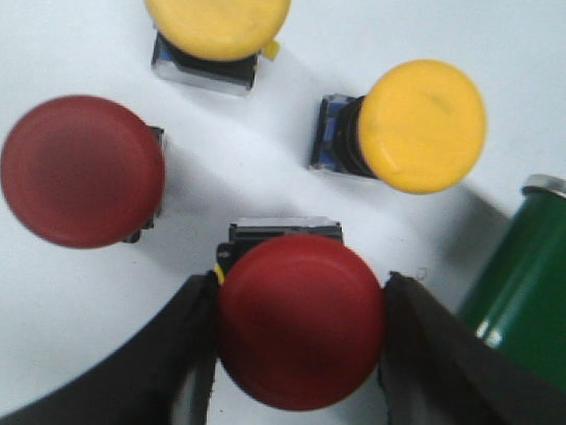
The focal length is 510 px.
the point at <491, 326> z distance from camera - 16 cm
proximity winner the point at <79, 183> vs the point at <7, 40> - the point at <79, 183>
closest between the point at <60, 197> and the point at <153, 297> - the point at <60, 197>
camera range to the point at <20, 17> - 19 cm
Euclidean distance the point at <153, 297> to the point at <7, 40> - 11 cm
